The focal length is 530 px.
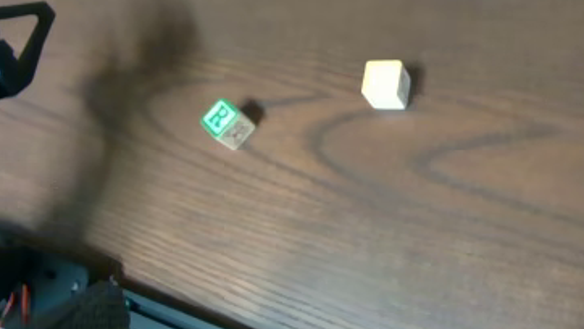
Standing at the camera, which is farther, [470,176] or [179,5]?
[179,5]

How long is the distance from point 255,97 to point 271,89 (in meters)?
0.02

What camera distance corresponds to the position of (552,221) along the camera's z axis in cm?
34.5

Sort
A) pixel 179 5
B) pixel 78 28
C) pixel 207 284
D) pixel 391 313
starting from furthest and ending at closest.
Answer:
pixel 78 28 > pixel 179 5 > pixel 207 284 > pixel 391 313

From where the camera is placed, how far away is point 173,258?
48.2 cm

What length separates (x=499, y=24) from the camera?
0.41 metres

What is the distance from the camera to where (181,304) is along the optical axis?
46.3 cm

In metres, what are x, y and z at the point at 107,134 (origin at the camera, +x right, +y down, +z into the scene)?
(-0.187, -0.032, 0.574)

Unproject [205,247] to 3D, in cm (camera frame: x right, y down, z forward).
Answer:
(-7.1, 7.0, 47.1)

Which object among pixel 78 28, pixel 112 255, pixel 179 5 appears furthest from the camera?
pixel 78 28

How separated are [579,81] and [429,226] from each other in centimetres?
15.9

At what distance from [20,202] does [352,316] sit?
0.39 meters

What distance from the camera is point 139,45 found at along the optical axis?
60.1cm

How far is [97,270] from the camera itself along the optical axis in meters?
0.52

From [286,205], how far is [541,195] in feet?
0.67

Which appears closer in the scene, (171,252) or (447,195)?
(447,195)

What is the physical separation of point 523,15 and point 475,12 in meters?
0.04

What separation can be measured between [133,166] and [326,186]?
0.693ft

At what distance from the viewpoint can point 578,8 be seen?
0.38 meters

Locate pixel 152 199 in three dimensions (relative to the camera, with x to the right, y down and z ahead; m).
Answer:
(-0.126, 0.031, 0.516)

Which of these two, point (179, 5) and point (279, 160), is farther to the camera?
point (179, 5)

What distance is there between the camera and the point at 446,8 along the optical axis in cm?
44.0

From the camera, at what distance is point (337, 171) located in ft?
1.43
